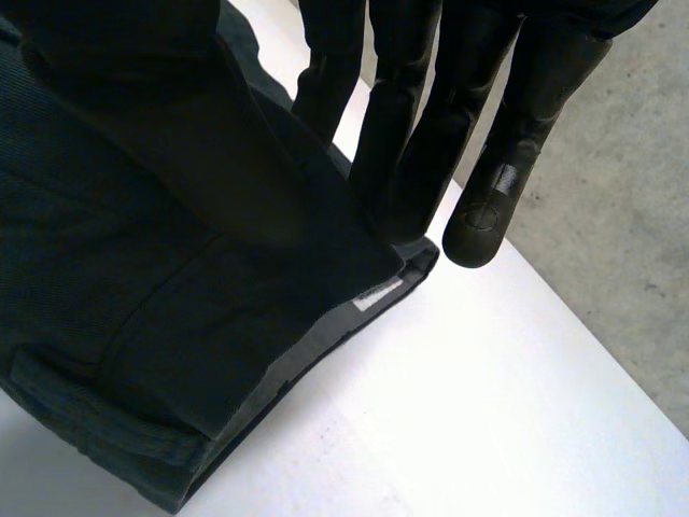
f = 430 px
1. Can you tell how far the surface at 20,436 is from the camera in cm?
15.1 centimeters
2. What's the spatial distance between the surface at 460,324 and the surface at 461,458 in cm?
13.9 centimeters
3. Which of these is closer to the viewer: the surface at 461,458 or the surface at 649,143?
The surface at 461,458
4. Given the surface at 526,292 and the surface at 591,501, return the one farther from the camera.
The surface at 526,292
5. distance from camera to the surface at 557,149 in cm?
63.8 centimeters
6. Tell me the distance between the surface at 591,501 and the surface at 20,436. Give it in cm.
40.2 centimeters
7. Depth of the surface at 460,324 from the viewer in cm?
39.4 centimeters
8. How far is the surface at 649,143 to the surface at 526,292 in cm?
26.4 centimeters
